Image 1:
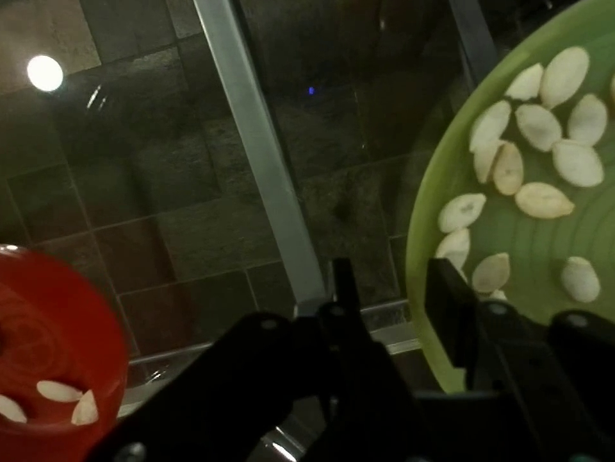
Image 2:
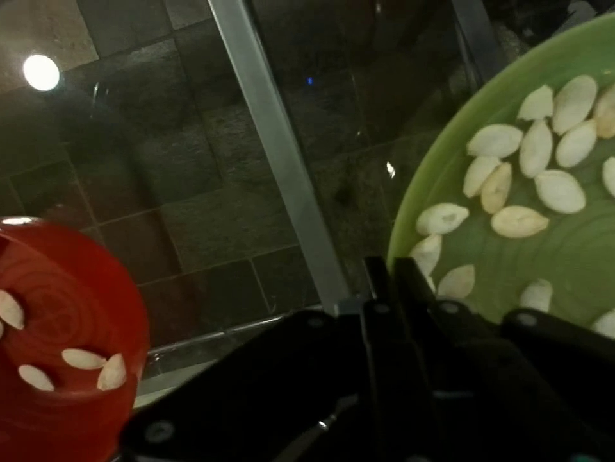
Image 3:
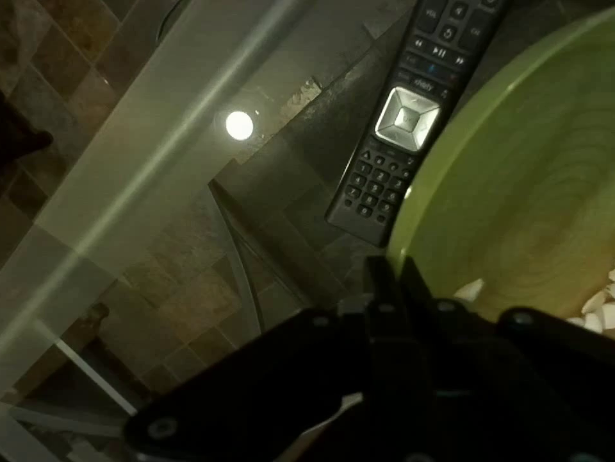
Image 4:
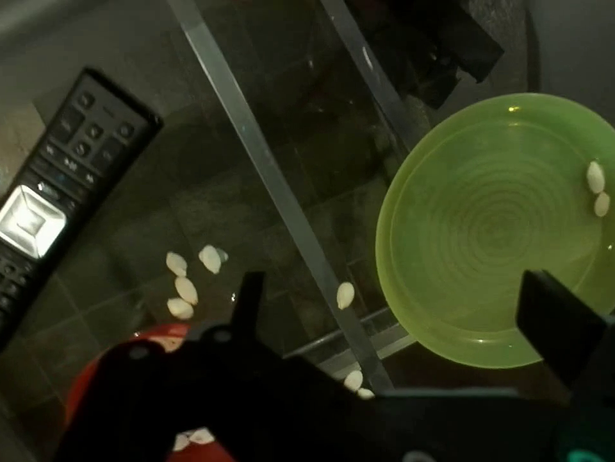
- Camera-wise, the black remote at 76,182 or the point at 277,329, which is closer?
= black remote at 76,182
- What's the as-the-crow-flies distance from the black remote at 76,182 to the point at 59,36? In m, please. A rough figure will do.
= 0.11
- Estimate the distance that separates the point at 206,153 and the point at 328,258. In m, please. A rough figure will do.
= 0.11
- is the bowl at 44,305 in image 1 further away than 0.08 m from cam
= yes
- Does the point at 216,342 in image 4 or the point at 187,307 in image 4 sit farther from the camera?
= point at 187,307 in image 4
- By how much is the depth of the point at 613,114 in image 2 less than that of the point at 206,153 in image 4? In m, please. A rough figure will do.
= 0.15
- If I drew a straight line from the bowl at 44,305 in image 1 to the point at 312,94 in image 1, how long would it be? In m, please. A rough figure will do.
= 0.80
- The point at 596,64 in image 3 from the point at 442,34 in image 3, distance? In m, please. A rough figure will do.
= 0.12
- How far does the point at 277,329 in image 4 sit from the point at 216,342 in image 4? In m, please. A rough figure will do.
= 0.25
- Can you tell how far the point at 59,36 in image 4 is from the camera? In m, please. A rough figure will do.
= 0.31
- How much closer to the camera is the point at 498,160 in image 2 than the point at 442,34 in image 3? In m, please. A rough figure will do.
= 0.09
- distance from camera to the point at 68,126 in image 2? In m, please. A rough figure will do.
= 0.96
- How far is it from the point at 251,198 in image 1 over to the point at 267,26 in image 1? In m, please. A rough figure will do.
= 0.33
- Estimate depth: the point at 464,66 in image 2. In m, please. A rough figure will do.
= 0.87
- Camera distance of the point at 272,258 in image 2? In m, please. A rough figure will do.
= 1.00
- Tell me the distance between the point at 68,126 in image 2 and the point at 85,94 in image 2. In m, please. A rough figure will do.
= 0.08
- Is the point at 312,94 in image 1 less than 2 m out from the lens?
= yes
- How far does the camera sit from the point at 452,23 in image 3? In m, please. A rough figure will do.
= 0.27
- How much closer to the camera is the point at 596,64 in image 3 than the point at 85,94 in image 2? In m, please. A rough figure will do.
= 0.78
